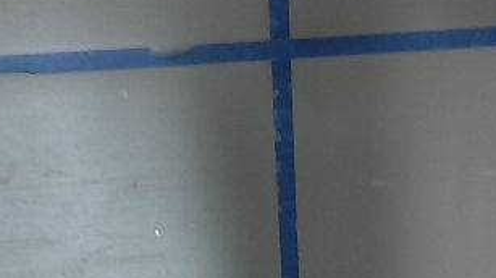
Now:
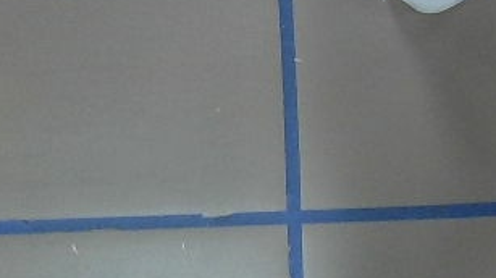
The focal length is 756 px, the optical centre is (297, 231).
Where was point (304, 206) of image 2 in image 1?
[294, 33]
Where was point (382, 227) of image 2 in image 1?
[398, 62]
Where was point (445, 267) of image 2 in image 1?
[477, 113]
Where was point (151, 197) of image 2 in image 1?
[70, 26]
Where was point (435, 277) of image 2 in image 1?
[464, 126]
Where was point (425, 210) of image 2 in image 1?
[456, 38]
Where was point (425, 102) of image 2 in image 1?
out of view
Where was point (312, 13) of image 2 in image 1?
out of view
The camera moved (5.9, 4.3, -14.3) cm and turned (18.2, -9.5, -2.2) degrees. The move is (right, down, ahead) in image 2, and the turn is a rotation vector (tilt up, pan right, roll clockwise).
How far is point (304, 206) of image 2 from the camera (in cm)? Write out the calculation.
In image 1: (294, 33)
Lens distortion: small
With the camera's turn undone = (294, 33) rotated by (-18.2, 9.5, 2.2) degrees = (423, 279)
Disparity in x = 423 - 304 = 119 px
Pixels from centre = 423 - 297 = 126 px
Depth = (focal length * move right - pixels from centre * move ahead) / disparity = (756 * 5.9 - 126 * (-14.3)) / 119 = (4460.4 - (-1801.8)) / 119 = 6262.2 / 119 = 52.6 cm
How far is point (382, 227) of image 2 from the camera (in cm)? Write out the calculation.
In image 1: (398, 62)
Lens distortion: small
With the camera's turn undone = (398, 62) rotated by (-18.2, 9.5, 2.2) degrees = (529, 310)
Disparity in x = 529 - 382 = 147 px
Pixels from centre = 529 - 297 = 232 px
Depth = (focal length * move right - pixels from centre * move ahead) / disparity = (756 * 5.9 - 232 * (-14.3)) / 147 = (4460.4 - (-3317.6)) / 147 = 7778 / 147 = 52.9 cm
